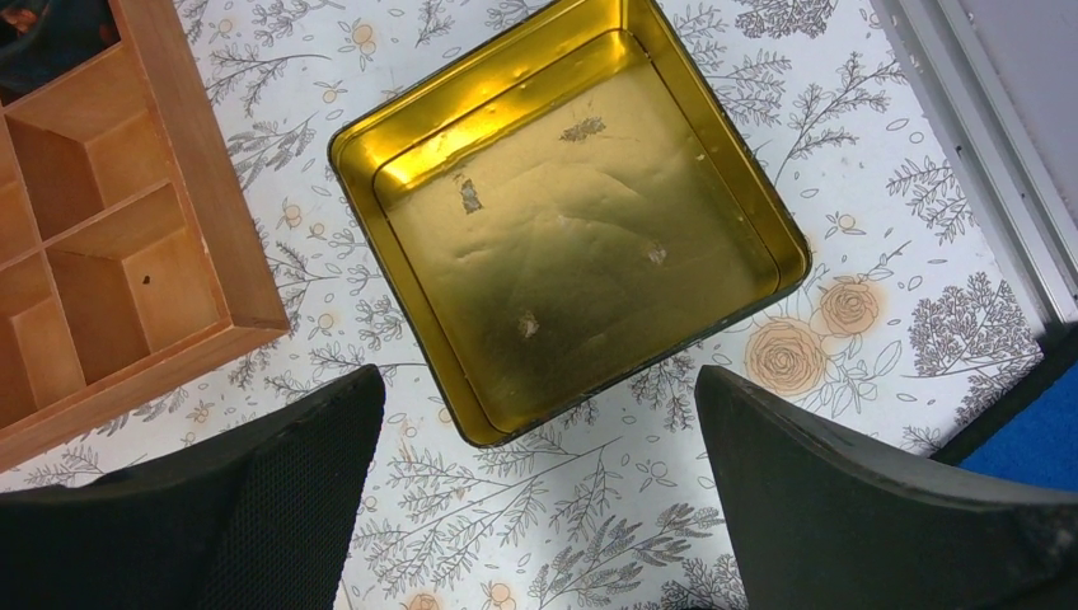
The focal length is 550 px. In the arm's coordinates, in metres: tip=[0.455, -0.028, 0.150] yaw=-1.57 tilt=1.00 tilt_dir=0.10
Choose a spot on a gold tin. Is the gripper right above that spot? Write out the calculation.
Gold tin: at (573, 219)
Spot straight below the gripper: (584, 376)
Offset right in the image ≈ -0.004 m
Offset up in the image ≈ 0.083 m
Image right, in the arm's axes = (cos(yaw), sin(yaw)) = (cos(-1.57), sin(-1.57)) = (0.001, -1.000)
Image up, in the arm's axes = (-sin(yaw), cos(yaw)) = (1.000, 0.001)
Move = offset right × image right + offset up × image up = -0.004 × (0.001, -1.000) + 0.083 × (1.000, 0.001) = (0.083, 0.004) m
Target = tip + move = (0.455, -0.028) + (0.083, 0.004) = (0.538, -0.024) m
Length of the move = √(0.083² + 0.004²) = 0.083 m
Lined up (within 0.02 m)? 0.083 ≥ 0.02, so no
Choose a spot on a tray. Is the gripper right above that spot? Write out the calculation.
Tray: at (140, 301)
Spot straight below the gripper: (584, 376)
Offset right in the image ≈ -0.266 m
Offset up in the image ≈ 0.044 m
Image right, in the arm's axes = (cos(yaw), sin(yaw)) = (cos(-1.57), sin(-1.57)) = (0.001, -1.000)
Image up, in the arm's axes = (-sin(yaw), cos(yaw)) = (1.000, 0.001)
Move = offset right × image right + offset up × image up = -0.266 × (0.001, -1.000) + 0.044 × (1.000, 0.001) = (0.044, 0.266) m
Target = tip + move = (0.455, -0.028) + (0.044, 0.266) = (0.499, 0.238) m
Length of the move = √(0.044² + 0.266²) = 0.270 m
Lined up (within 0.02 m)? 0.270 ≥ 0.02, so no
